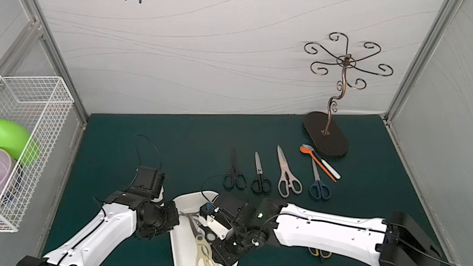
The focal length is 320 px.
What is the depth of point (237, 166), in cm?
109.7
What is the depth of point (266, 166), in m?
1.092
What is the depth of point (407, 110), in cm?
119.1
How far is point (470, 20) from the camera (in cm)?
88.2
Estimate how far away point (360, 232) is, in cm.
49.8
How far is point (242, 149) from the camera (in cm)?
114.5
